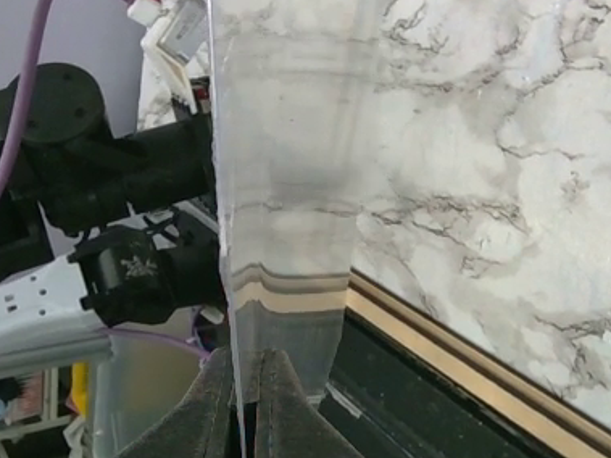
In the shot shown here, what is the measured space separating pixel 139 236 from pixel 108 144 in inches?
8.29

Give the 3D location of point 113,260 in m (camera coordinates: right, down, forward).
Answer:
(-0.173, 0.029, 0.564)

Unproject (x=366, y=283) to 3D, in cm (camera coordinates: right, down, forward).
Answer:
(4.8, 4.3, 49.8)

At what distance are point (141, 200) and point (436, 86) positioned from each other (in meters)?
0.214

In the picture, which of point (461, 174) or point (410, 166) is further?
point (410, 166)

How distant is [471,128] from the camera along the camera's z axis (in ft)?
1.360

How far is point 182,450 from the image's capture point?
0.265 ft

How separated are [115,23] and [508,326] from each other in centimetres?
60.7

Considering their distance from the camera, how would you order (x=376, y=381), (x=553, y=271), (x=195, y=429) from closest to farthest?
(x=195, y=429) < (x=553, y=271) < (x=376, y=381)

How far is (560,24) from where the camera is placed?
14.37 inches

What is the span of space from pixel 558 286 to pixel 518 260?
0.097 feet

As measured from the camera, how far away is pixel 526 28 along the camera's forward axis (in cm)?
38.1

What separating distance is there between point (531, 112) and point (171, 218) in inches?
15.95

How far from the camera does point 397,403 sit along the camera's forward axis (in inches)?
19.07

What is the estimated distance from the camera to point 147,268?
0.574 m

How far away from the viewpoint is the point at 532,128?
1.251 ft

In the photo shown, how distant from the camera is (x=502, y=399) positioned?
0.402m

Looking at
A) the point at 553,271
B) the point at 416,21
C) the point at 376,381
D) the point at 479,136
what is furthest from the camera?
the point at 376,381

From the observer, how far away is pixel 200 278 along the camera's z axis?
623 millimetres

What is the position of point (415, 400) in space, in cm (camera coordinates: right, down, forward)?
(8.2, 12.9, 47.2)

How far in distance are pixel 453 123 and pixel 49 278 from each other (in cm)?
36.7

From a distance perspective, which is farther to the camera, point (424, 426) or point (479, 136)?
point (424, 426)

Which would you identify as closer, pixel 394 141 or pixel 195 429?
pixel 195 429
